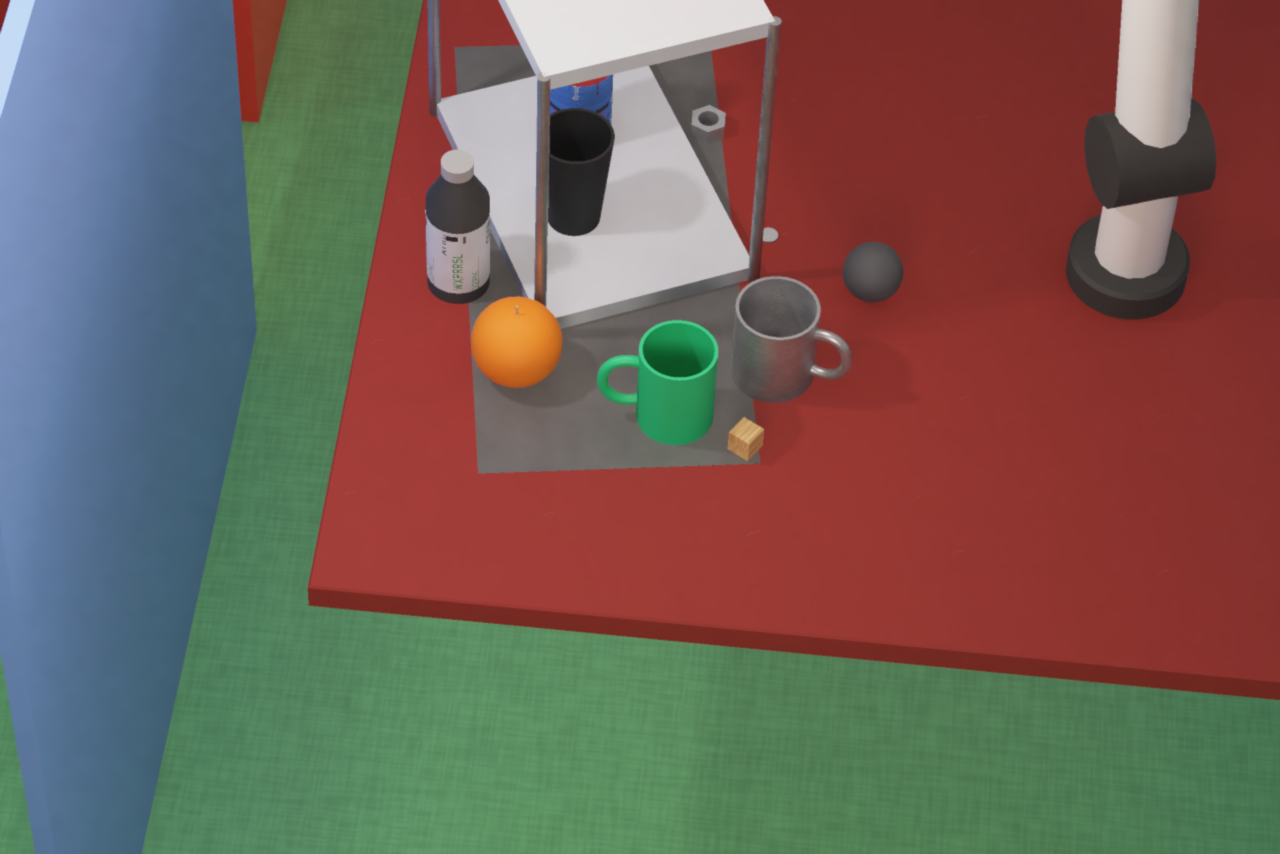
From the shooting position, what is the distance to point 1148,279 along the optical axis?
3415 millimetres

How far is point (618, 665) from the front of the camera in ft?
13.943

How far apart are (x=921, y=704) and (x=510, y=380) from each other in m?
1.079

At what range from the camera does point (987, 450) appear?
3321 millimetres

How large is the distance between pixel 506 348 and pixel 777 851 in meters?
1.004

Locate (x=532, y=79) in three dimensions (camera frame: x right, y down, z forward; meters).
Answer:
(-0.105, -0.340, 3.583)

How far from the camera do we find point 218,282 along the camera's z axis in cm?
422.3

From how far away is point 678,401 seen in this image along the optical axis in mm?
3267

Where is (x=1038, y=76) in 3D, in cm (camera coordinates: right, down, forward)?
(39.6, -34.8, 363.3)

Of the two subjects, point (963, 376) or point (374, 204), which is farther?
point (374, 204)

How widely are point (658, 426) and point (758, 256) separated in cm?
21.8

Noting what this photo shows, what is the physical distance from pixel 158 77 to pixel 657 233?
1.938 feet

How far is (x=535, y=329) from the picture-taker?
3301mm

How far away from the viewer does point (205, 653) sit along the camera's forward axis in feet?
13.918

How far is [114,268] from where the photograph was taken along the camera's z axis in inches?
140.52

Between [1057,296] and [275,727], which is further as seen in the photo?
[275,727]
